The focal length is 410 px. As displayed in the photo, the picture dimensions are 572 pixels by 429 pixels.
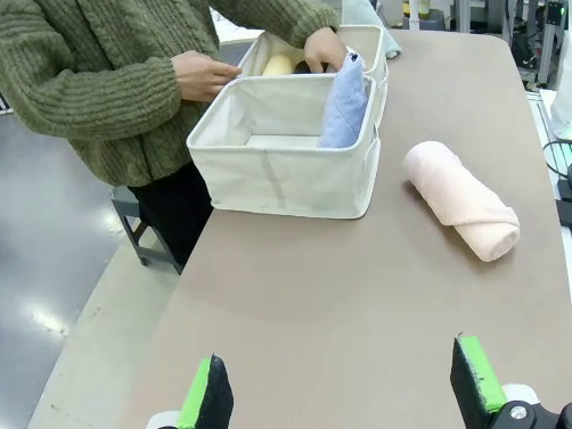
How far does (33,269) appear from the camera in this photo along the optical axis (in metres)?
2.001

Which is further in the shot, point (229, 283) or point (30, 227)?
point (30, 227)

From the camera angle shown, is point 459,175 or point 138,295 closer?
point 459,175

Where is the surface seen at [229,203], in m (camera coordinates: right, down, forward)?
(-0.097, -0.020, 0.709)

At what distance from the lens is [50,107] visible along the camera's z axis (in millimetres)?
531

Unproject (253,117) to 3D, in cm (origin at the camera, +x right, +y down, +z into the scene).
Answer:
(-6.6, -19.6, 82.0)

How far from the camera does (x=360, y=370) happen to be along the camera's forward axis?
1.605 feet

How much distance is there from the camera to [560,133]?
903 millimetres

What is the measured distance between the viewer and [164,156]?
2.572 ft

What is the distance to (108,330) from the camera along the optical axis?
1.634m

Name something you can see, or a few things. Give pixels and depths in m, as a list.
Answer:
- pink rolled towel (464, 195): 0.551 m
- lavender-blue cone towel (344, 104): 0.633 m

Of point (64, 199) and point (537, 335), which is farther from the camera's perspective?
point (64, 199)

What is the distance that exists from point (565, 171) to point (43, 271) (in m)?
2.329

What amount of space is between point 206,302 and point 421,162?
39.2 cm

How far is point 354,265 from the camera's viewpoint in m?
0.596

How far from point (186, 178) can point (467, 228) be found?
58.2 cm

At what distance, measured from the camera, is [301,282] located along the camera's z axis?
59.5cm

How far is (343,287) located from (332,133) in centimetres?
24.1
